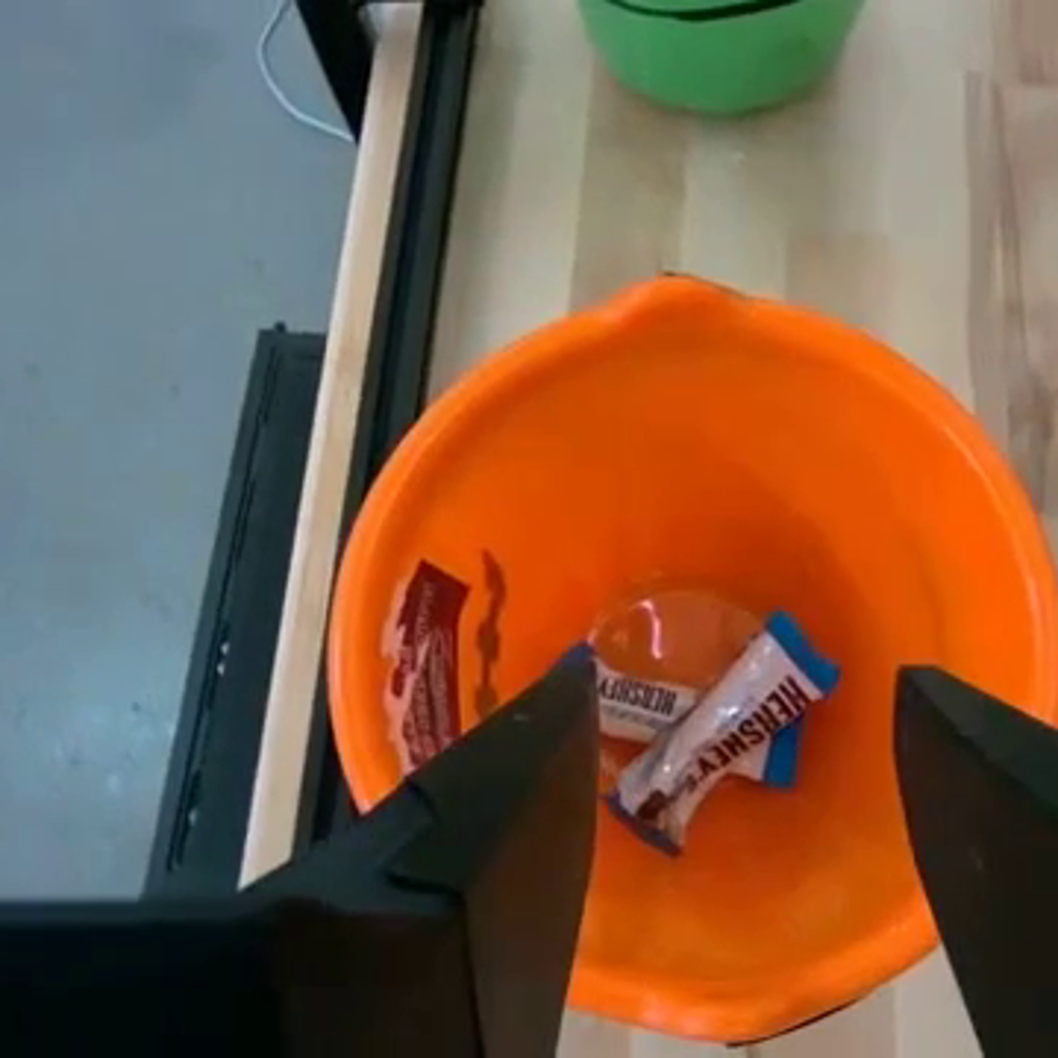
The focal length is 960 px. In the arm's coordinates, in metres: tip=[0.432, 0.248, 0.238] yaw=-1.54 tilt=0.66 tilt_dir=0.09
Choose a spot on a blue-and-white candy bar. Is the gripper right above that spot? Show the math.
Blue-and-white candy bar: pixel (721, 730)
Spot straight below the gripper: (731, 794)
Error right in the image ≈ -0.002 m
Error up in the image ≈ 0.019 m
Image right, in the arm's axes = (cos(yaw), sin(yaw)) = (cos(-1.54), sin(-1.54)) = (0.031, -1.000)
Image up, in the arm's axes = (-sin(yaw), cos(yaw)) = (1.000, 0.031)
Move = error right × image right + error up × image up = -0.002 × (0.031, -1.000) + 0.019 × (1.000, 0.031) = (0.019, 0.003) m
Goal = tip + move = (0.432, 0.248) + (0.019, 0.003) = (0.451, 0.251) m
Length of the move = √(0.019² + 0.003²) = 0.019 m
Lined up (within 0.02 m)? 0.019 < 0.02, so yes
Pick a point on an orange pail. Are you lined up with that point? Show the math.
Orange pail: pixel (601, 442)
Spot straight below the gripper: (731, 794)
Error right in the image ≈ -0.035 m
Error up in the image ≈ 0.095 m
Image right, in the arm's axes = (cos(yaw), sin(yaw)) = (cos(-1.54), sin(-1.54)) = (0.031, -1.000)
Image up, in the arm's axes = (-sin(yaw), cos(yaw)) = (1.000, 0.031)
Move = error right × image right + error up × image up = -0.035 × (0.031, -1.000) + 0.095 × (1.000, 0.031) = (0.094, 0.038) m
Goal = tip + move = (0.432, 0.248) + (0.094, 0.038) = (0.526, 0.286) m
Length of the move = √(0.094² + 0.038²) = 0.101 m
Lined up (within 0.02 m)? 0.101 ≥ 0.02, so no
